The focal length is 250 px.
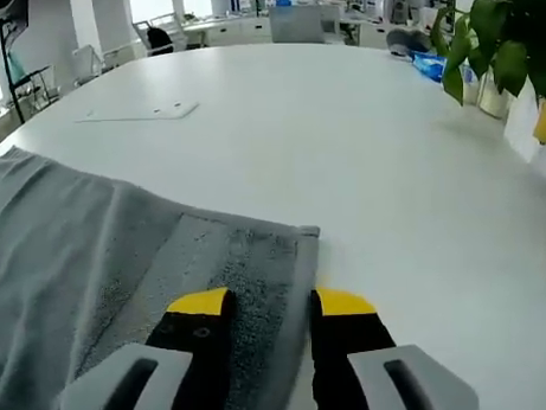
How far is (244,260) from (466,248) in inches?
6.08

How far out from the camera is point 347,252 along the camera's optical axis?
0.149m

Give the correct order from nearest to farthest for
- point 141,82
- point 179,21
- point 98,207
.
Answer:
point 98,207 < point 141,82 < point 179,21

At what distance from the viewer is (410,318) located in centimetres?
11.3

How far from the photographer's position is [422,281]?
128mm

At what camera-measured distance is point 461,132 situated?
0.250 metres

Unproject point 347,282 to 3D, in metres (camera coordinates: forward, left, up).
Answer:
(0.134, -0.043, -0.045)

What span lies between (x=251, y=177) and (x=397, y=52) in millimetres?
662

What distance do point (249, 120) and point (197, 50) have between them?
0.697 m

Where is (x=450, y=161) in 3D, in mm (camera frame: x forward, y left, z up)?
(207, -183, 39)

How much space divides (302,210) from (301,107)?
0.181m

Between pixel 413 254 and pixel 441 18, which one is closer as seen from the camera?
pixel 413 254

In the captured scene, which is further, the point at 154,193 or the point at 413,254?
the point at 154,193

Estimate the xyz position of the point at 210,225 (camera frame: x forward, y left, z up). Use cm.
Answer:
(16.8, 4.3, -1.5)

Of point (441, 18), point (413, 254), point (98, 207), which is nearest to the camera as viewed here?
point (413, 254)

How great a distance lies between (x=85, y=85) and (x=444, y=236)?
105.7cm

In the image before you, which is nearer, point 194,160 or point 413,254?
point 413,254

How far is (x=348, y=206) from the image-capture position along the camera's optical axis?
6.94 inches

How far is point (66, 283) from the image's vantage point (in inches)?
5.02

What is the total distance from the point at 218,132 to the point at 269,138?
61 mm

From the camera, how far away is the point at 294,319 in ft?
0.388

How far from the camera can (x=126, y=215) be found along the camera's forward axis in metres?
0.176

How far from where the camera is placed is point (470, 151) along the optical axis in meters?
0.219
